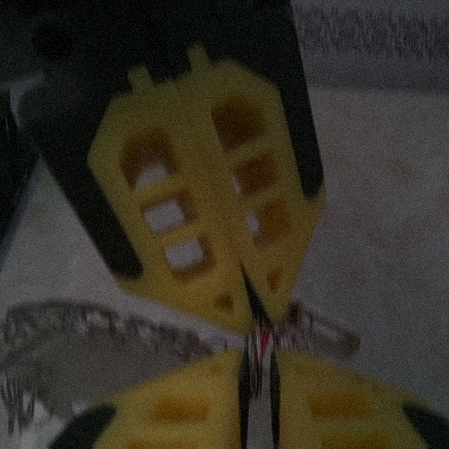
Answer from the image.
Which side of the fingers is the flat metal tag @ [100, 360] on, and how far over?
0.052 m left, more or less.
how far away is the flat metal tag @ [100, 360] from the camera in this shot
Close to 0.119 m.
